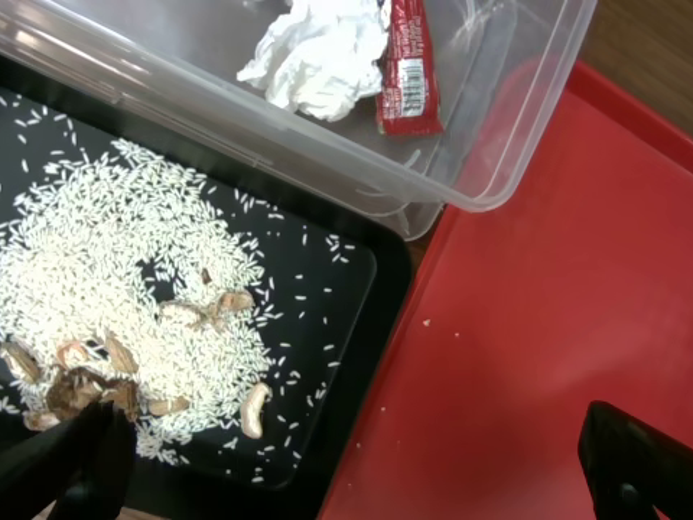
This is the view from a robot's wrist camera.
Starting from the current fingertip position, how should the arm move in the gripper frame to reach the red-and-white wrapper?
Options: right: 3 centimetres, up: 4 centimetres, forward: 22 centimetres | left: 3 centimetres, up: 4 centimetres, forward: 22 centimetres | left: 3 centimetres, down: 4 centimetres, forward: 22 centimetres | right: 3 centimetres, down: 4 centimetres, forward: 22 centimetres
right: 3 centimetres, up: 4 centimetres, forward: 22 centimetres
Starting from the current fingertip position, how should the arm move in the gripper frame to reach the white tissue?
Options: right: 2 centimetres, down: 5 centimetres, forward: 21 centimetres | left: 2 centimetres, down: 5 centimetres, forward: 21 centimetres | right: 2 centimetres, up: 5 centimetres, forward: 21 centimetres | left: 2 centimetres, up: 5 centimetres, forward: 21 centimetres
left: 2 centimetres, up: 5 centimetres, forward: 21 centimetres
